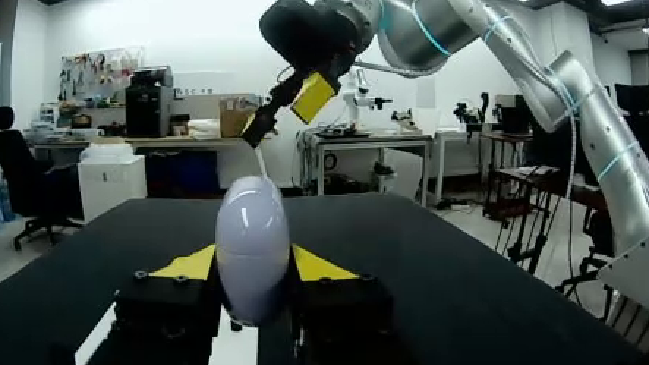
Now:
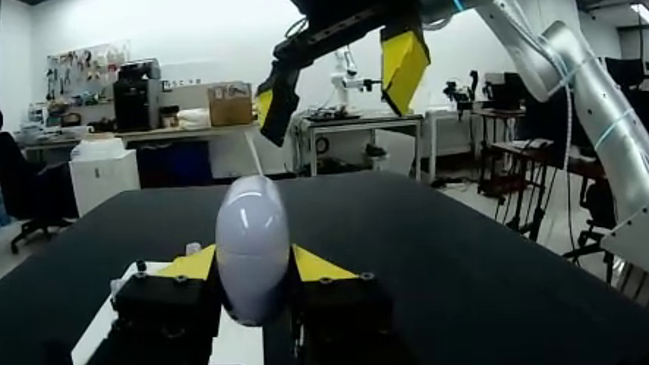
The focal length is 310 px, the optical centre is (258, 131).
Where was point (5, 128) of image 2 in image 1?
[15, 126]
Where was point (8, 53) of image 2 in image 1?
[22, 51]
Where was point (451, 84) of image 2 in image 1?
[462, 105]
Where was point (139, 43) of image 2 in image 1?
[154, 50]
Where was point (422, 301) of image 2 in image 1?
[414, 326]
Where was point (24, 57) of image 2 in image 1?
[38, 56]
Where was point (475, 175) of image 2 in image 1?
[481, 197]
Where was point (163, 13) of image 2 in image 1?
[178, 22]
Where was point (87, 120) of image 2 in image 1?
[97, 123]
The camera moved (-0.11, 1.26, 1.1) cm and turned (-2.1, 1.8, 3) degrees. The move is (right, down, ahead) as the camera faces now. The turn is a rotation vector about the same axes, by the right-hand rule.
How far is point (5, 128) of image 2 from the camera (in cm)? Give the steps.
In image 1: (15, 126)
Lens distortion: too large to triangulate
Depth ≈ 258.5 cm
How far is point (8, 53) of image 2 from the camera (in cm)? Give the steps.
In image 1: (22, 51)
Lens distortion: too large to triangulate
Depth ≈ 264.8 cm
